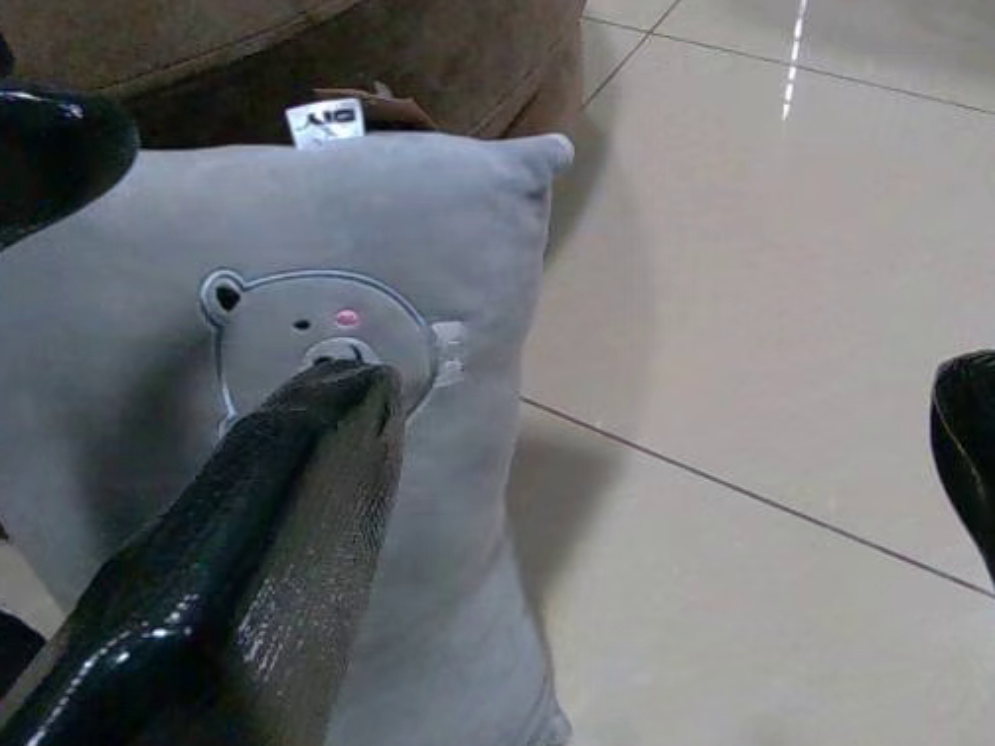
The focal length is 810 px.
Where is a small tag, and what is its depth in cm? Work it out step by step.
Position in the image: (336, 119)
Opposite edges: (291, 130), (362, 115)
Apparent size = √((362 - 291)² + (130 - 115)²) = 73 px
Real size ≈ 2.9 cm
Depth = focal length · real size / apparent size = 810 · 2.9 / 73 = 32.2 cm
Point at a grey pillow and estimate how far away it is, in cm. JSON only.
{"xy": [139, 324], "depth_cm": 29.7}
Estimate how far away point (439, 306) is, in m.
0.316
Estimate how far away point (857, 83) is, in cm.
94.1
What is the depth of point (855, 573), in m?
0.571
